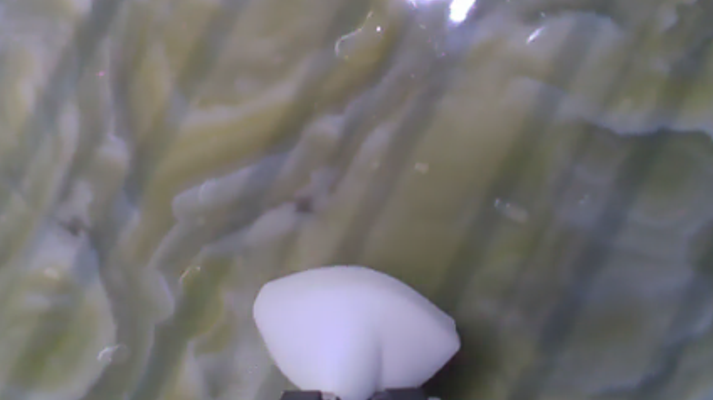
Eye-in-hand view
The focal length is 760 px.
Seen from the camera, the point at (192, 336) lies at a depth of 27 centimetres.
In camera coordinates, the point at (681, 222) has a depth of 28 centimetres.
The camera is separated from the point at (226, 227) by 27 centimetres.
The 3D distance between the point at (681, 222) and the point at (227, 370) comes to 17 centimetres.
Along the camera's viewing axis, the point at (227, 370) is 27 centimetres out.
